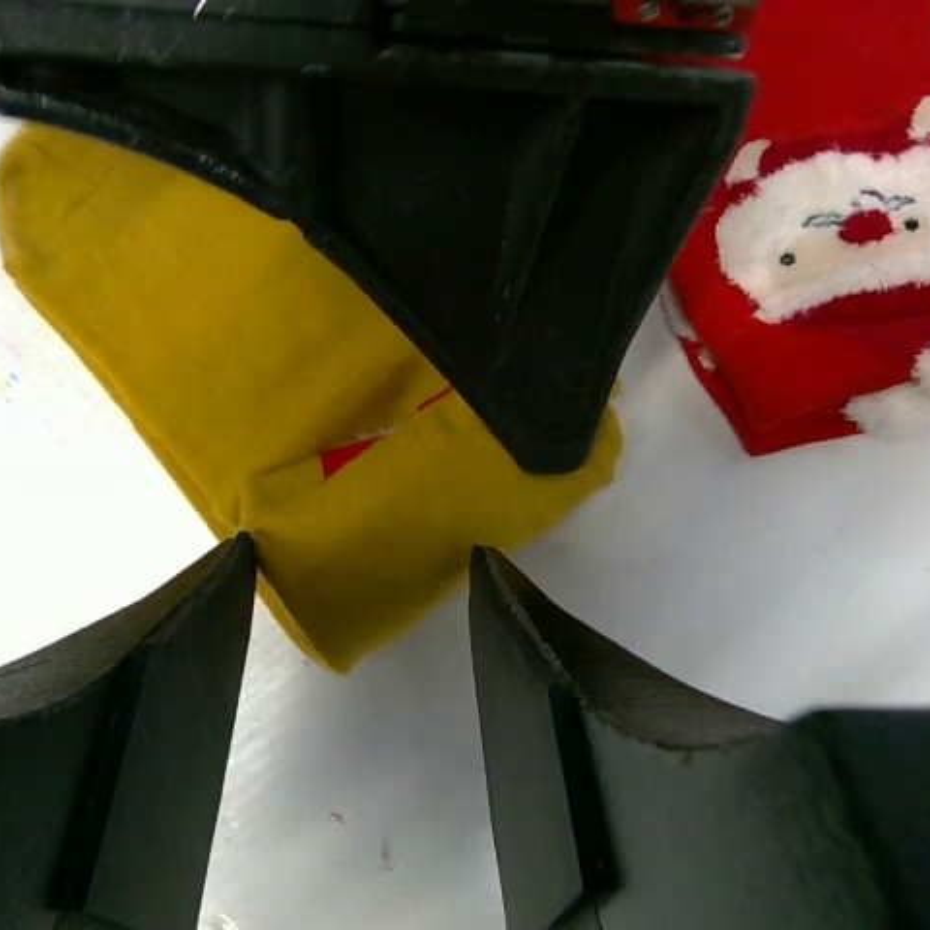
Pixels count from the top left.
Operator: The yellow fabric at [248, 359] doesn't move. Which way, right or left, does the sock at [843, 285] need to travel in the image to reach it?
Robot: left
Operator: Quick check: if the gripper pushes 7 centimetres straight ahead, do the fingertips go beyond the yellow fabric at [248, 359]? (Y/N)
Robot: Y
